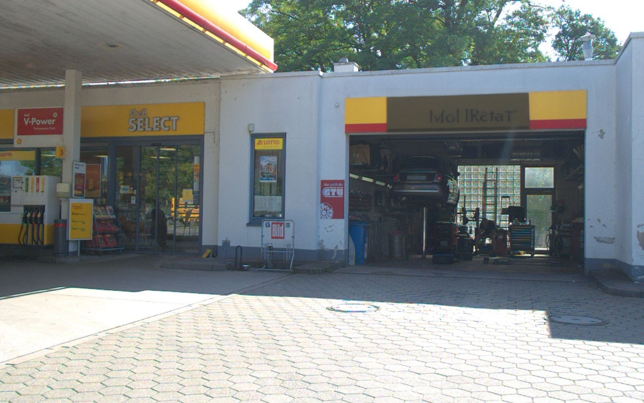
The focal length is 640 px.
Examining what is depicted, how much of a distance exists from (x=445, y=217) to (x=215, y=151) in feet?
31.0

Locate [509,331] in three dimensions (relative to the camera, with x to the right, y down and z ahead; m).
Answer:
(2.24, 1.48, 7.59)

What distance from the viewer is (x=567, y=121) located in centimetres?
1396

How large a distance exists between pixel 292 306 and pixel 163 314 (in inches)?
74.0

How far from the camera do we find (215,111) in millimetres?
16467

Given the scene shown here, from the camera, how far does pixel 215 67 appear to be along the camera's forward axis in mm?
15571

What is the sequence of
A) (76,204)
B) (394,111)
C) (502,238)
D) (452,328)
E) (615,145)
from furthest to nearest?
(502,238) > (76,204) > (394,111) > (615,145) > (452,328)

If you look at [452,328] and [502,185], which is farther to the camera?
[502,185]

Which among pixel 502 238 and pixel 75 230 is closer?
pixel 75 230

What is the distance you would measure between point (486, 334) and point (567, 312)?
7.56ft

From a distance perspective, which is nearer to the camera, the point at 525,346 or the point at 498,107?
the point at 525,346

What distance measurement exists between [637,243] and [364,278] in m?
5.18

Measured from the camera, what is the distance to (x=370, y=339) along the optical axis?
725 cm

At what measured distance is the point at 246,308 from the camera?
30.3 feet

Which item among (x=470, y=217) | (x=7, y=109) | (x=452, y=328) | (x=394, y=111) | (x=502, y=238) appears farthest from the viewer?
(x=470, y=217)

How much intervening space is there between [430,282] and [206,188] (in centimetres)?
679

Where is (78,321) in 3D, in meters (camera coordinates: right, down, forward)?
(-3.14, 1.47, 8.22)

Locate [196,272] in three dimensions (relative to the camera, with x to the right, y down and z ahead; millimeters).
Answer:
(-2777, 1503, 14082)

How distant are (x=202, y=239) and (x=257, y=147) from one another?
2733 mm

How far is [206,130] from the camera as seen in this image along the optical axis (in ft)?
54.2

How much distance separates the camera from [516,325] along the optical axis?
793 centimetres

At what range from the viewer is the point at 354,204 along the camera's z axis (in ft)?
55.5

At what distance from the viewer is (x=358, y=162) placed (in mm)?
16801
